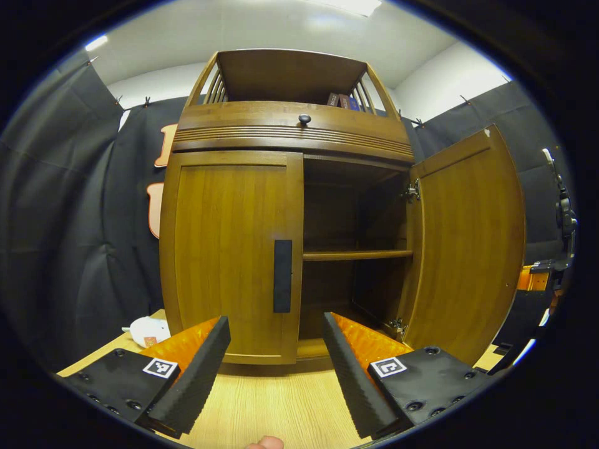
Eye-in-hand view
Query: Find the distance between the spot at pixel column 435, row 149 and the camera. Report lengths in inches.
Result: I'd say 41.6 in.
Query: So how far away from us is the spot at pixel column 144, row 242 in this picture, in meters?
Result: I'd say 0.775 m.
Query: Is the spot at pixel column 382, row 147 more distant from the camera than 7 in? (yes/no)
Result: yes
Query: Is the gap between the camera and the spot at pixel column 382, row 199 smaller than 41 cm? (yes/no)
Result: no
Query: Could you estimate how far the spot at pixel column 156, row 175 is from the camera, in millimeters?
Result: Looks like 781 mm.
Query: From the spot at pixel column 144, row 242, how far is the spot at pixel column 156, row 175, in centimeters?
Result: They're about 39.5 cm apart.
